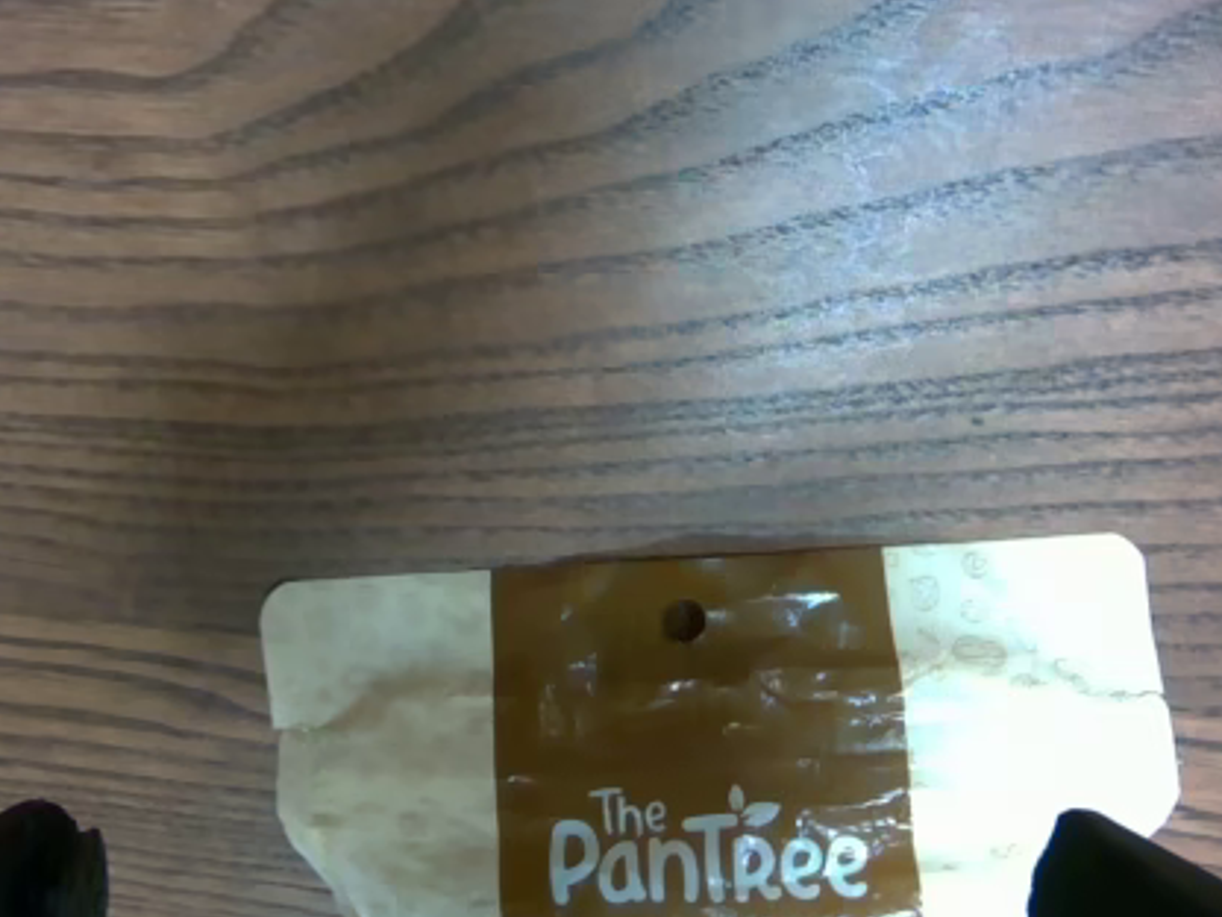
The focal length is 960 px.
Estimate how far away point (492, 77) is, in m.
0.151
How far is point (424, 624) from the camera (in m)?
0.176
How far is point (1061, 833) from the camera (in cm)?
9.1
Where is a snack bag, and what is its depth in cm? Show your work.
Pixel: (677, 786)
Endpoints: (287, 828), (1176, 784)
Span in the image = √((1176 − 287)² + (828 − 784)²) = 890 px
Physical span ≈ 15.8 cm
Distance from the camera = focal length × physical span ÷ span in the image = 960 × 15.8 ÷ 890 = 17.0 cm
